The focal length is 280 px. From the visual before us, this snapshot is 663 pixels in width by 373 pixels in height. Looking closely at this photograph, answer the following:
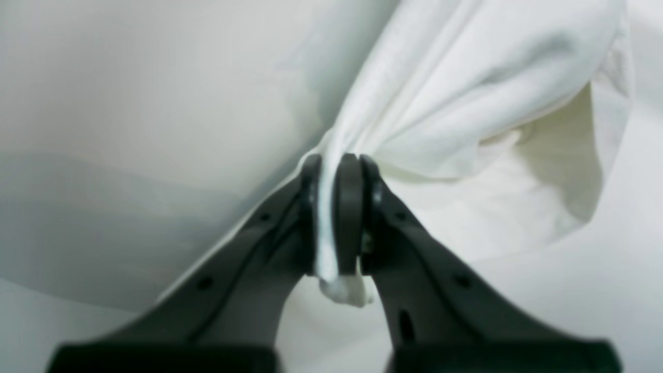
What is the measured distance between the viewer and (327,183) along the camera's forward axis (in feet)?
0.328

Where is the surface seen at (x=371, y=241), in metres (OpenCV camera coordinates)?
(0.012, 0.018, 0.097)

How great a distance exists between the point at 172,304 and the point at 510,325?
2.58 inches

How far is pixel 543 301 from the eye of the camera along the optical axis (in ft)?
0.861

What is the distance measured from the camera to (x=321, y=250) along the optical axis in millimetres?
97

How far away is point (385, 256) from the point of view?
88 mm

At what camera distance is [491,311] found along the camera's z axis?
0.180ft

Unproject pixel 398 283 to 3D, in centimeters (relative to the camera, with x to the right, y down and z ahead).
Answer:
(1.8, 2.7, 8.1)

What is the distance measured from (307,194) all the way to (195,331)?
5.2 cm

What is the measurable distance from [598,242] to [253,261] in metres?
0.315

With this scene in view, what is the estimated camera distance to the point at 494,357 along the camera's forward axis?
39mm

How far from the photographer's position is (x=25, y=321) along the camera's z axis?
1.651ft

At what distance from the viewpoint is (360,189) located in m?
0.094

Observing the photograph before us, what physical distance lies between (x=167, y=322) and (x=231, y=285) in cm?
1.3

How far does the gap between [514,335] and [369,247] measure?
52 millimetres

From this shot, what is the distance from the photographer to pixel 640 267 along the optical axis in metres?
0.242

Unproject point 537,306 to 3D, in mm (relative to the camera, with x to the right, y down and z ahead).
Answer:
(189, 110, 263)
